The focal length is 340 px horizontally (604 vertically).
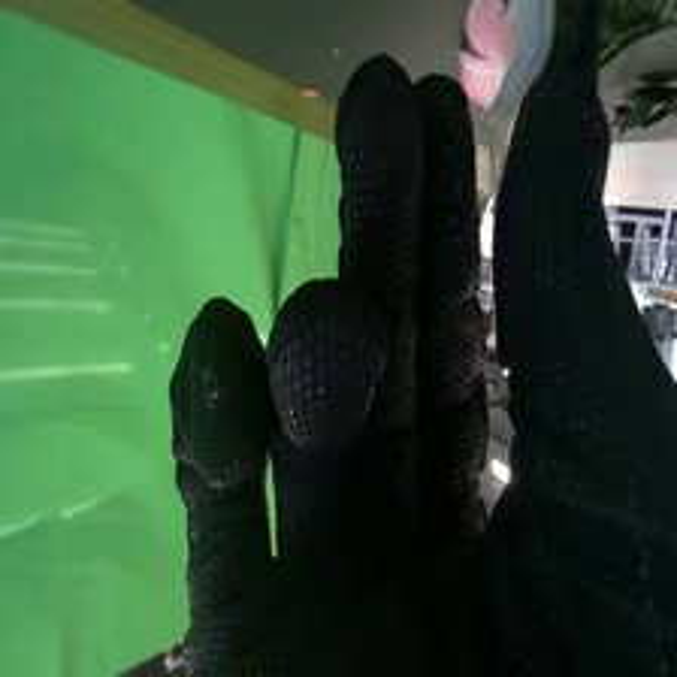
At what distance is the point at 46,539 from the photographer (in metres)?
1.006

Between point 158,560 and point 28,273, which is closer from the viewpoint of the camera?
point 28,273

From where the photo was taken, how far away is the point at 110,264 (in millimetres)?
991

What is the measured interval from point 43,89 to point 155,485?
2.345 feet

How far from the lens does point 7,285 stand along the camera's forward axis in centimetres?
87.4

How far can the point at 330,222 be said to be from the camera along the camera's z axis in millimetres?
1376

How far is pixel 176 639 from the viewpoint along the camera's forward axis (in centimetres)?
128.5

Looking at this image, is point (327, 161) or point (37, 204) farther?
point (327, 161)

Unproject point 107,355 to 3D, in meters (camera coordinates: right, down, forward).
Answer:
(-0.707, 0.032, 1.022)

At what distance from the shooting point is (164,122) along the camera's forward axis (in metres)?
1.005

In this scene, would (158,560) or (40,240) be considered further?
(158,560)

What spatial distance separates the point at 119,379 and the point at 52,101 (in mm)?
455

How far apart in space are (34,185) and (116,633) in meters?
0.839

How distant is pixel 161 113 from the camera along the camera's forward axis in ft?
3.265

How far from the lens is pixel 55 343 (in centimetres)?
94.9

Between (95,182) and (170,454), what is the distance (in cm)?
53.2

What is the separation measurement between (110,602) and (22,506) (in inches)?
12.41

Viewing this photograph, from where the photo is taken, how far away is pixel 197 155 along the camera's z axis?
106.8 cm

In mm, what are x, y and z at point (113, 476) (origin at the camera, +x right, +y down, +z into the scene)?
(-730, 251, 1082)

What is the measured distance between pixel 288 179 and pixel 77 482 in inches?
34.03

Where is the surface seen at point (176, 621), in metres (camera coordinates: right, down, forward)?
(-0.621, 0.602, 1.274)
